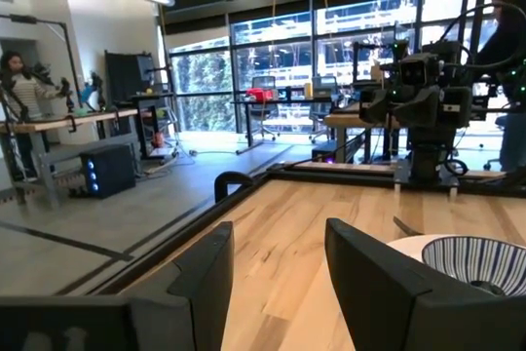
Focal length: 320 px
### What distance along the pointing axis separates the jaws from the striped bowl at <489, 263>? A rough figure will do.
20cm from the fingertips.

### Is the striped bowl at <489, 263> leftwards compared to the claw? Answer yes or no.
no

